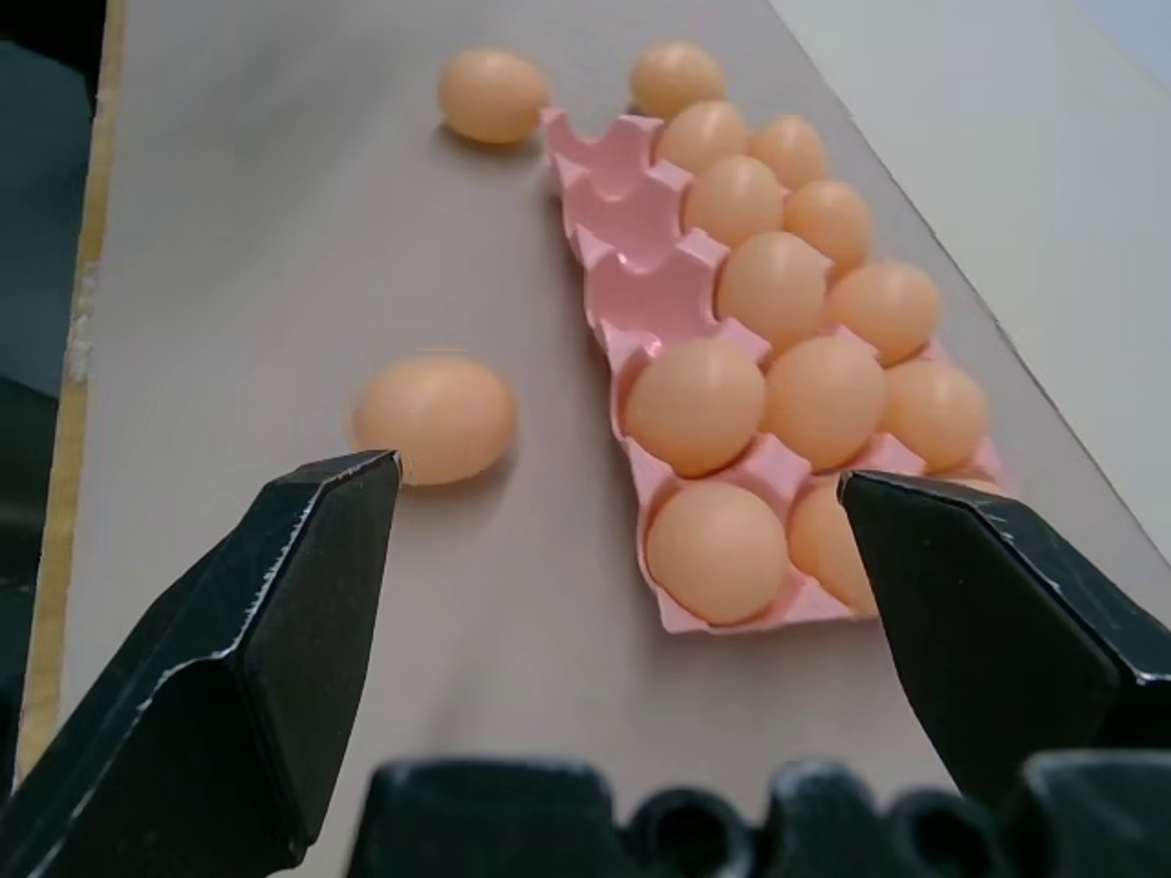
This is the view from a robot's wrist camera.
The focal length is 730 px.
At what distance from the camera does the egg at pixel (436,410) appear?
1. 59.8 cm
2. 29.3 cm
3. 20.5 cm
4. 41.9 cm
3
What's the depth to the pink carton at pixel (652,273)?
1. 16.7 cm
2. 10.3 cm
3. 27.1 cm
3
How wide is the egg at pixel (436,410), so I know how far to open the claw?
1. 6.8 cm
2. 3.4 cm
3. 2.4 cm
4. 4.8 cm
4
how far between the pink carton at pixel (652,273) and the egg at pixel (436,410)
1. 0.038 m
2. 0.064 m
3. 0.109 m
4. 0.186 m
3
